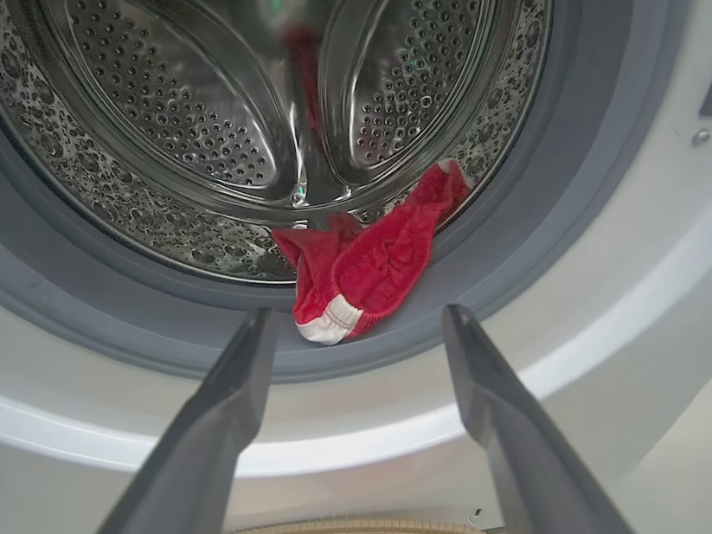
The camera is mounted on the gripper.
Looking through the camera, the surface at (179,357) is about 9.7 inches away.
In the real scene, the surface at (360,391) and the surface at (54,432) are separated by 7.3 inches, point to point.
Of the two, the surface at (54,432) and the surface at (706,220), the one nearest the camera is the surface at (706,220).
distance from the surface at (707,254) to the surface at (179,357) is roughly 12.0 inches
